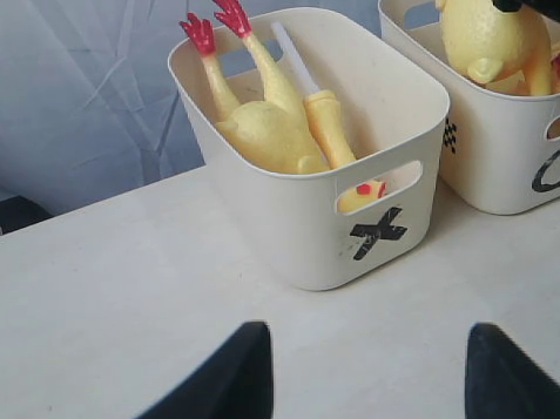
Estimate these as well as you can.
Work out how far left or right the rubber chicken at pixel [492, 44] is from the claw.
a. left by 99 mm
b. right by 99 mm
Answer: b
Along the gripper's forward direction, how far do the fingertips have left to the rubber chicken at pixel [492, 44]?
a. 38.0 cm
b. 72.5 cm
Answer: a
